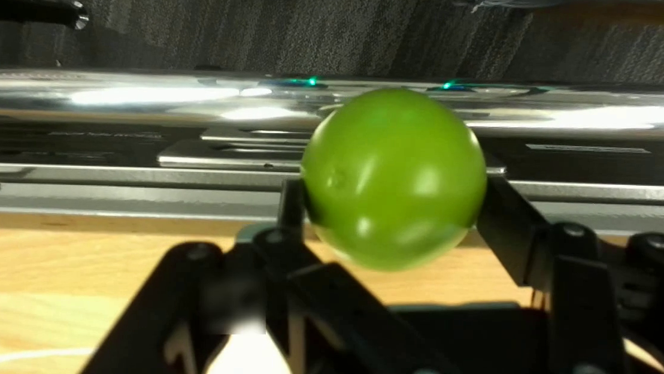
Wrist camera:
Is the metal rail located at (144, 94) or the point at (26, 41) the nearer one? the metal rail located at (144, 94)
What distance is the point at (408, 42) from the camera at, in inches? 37.9 inches
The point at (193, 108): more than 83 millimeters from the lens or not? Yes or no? yes
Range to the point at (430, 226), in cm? 13.6 centimeters
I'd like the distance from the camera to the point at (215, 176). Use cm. 18.8 centimeters
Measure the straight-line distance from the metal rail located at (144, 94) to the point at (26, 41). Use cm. 106.1 centimeters
